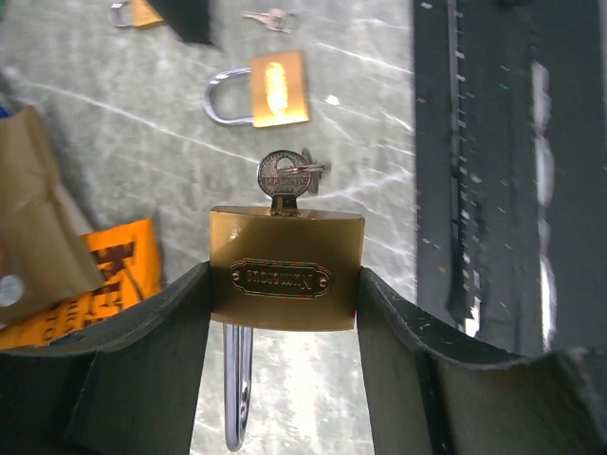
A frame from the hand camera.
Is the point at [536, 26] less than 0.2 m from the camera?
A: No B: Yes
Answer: A
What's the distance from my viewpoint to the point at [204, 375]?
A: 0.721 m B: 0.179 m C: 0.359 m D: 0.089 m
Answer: C
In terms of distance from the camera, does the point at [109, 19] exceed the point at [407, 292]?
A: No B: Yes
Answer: B
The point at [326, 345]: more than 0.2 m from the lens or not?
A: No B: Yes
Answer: B
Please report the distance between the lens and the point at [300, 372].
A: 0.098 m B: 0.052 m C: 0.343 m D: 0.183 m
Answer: C
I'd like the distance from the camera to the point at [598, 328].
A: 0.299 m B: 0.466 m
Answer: A
